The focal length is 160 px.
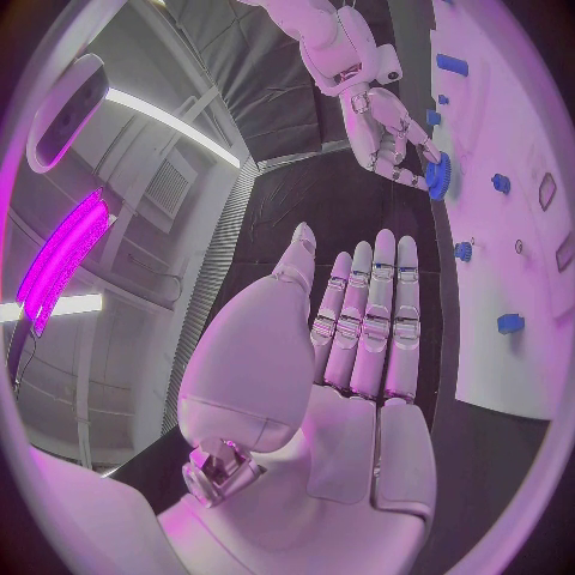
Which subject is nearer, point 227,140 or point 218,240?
point 218,240

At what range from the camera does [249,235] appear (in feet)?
3.73

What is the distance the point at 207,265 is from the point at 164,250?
87.4 centimetres

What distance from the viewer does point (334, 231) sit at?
2.704ft

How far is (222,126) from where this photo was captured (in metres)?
1.97

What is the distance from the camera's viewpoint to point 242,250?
1.13 meters

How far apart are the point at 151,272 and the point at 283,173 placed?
1.77m

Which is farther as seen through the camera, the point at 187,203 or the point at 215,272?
the point at 187,203

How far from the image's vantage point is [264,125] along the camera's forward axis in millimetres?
1015

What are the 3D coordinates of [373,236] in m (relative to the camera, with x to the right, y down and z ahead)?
(0.397, -0.199, 0.715)

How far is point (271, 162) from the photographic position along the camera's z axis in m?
1.30

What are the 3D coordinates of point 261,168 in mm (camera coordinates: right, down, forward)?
(-273, -890, 1343)

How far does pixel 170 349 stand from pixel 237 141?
2420 mm

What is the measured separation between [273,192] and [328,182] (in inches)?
16.79

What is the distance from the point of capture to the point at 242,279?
105.4 centimetres

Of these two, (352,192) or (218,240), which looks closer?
(352,192)

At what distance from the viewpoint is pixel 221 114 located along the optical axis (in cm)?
181.5
